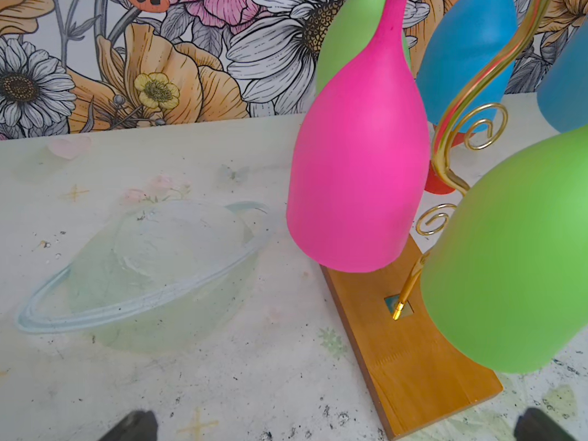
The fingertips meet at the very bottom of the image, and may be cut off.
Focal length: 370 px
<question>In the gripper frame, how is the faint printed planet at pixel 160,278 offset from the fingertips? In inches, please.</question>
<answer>7.4 inches to the left, 5.8 inches down and 11.0 inches forward</answer>
